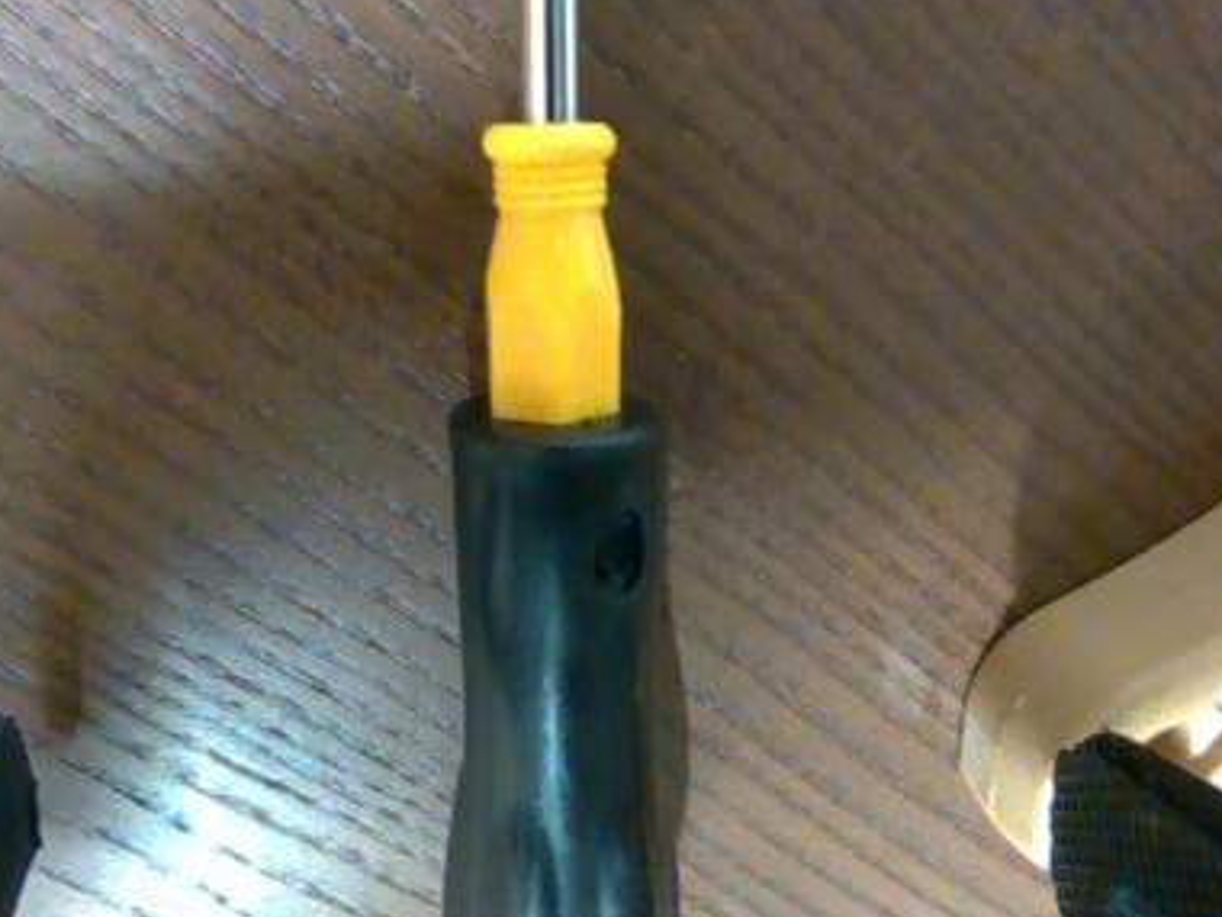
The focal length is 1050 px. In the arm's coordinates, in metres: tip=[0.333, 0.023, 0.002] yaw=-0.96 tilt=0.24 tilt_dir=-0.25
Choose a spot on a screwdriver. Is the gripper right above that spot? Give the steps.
Screwdriver: pixel (561, 883)
Where the gripper would land: (540, 784)
Offset right in the image ~ 0.000 m
Offset up in the image ~ -0.006 m
Image right, in the arm's axes = (cos(yaw), sin(yaw)) = (cos(-0.96), sin(-0.96)) = (0.574, -0.819)
Image up, in the arm's axes = (-sin(yaw), cos(yaw)) = (0.819, 0.574)
Move = offset right * image right + offset up * image up = 0.000 * (0.574, -0.819) + (-0.006) * (0.819, 0.574) = (-0.005, -0.003) m
Target = tip + move = (0.333, 0.023) + (-0.005, -0.003) = (0.328, 0.020) m
Length of the move = sqrt((-0.005)**2 + (-0.003)**2) = 0.006 m
Lined up (within 0.02 m)? 0.006 < 0.02, so yes
